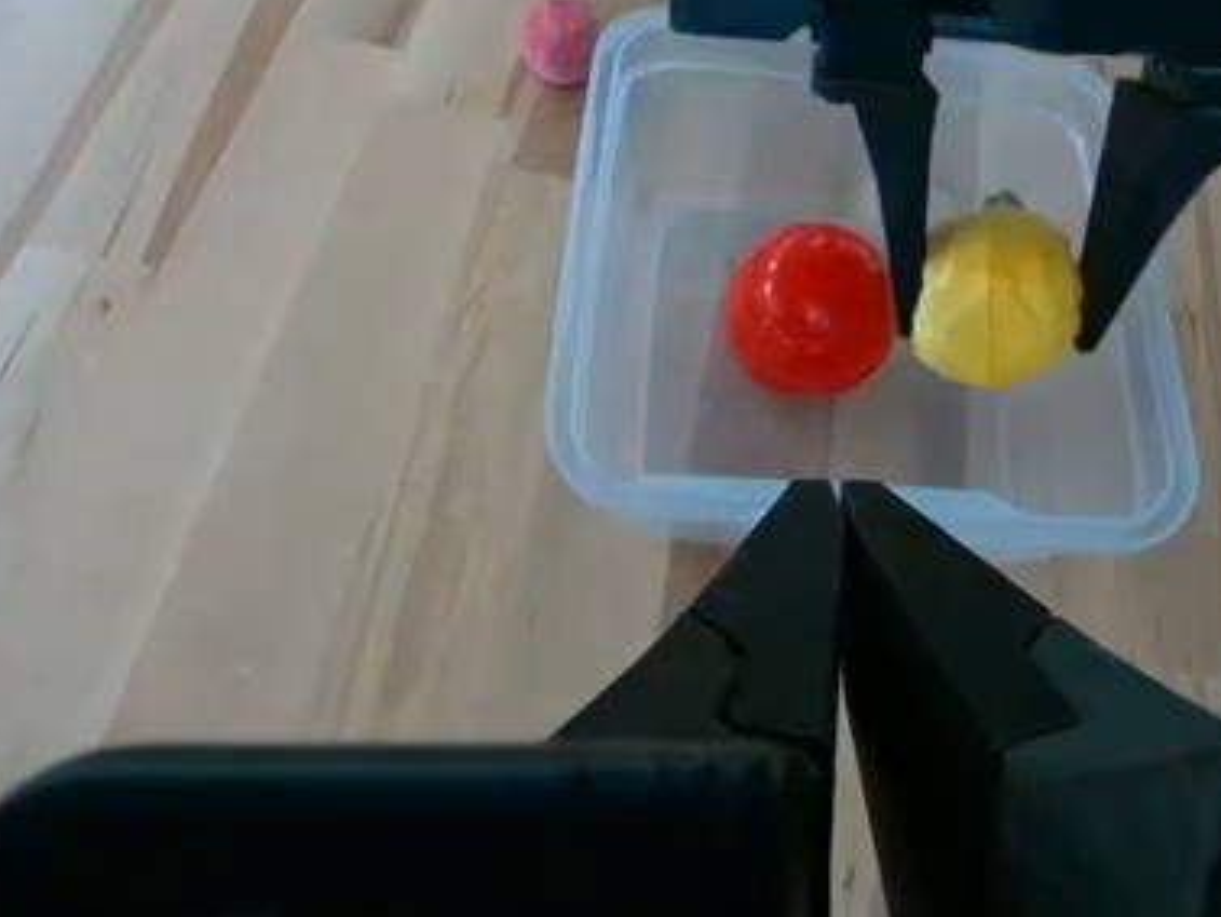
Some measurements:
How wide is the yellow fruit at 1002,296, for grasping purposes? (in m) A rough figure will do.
approx. 0.04 m
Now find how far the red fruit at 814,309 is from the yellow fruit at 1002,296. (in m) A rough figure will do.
approx. 0.07 m
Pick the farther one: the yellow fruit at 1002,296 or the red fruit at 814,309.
the red fruit
